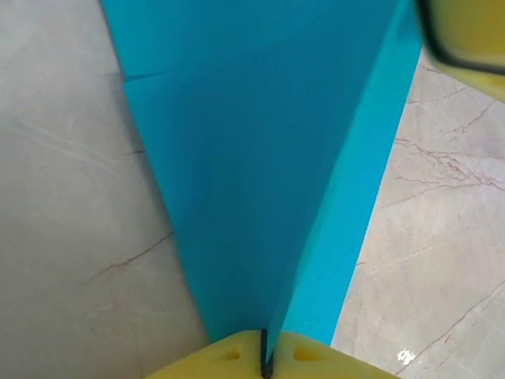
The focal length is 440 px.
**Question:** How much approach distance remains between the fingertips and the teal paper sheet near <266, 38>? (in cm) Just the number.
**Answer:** 1.7

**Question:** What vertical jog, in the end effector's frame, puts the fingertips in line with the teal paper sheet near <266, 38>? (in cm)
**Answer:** 6.2 up

